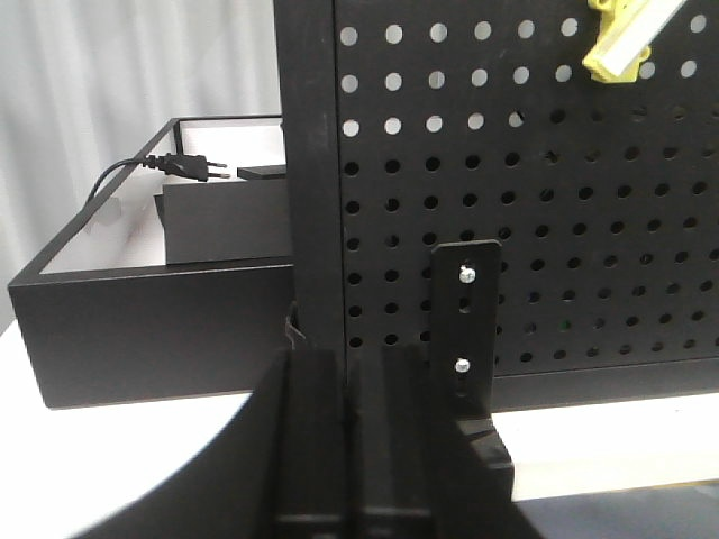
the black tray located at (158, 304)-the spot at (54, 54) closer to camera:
the black tray located at (158, 304)
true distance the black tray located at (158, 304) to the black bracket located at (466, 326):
14.2 cm
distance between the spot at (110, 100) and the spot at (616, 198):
83.7 cm
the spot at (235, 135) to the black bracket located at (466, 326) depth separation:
37.8 cm
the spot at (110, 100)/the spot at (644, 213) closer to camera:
the spot at (644, 213)
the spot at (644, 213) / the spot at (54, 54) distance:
87.4 cm
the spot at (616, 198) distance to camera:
22.7 cm
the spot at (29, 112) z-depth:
87.4 cm
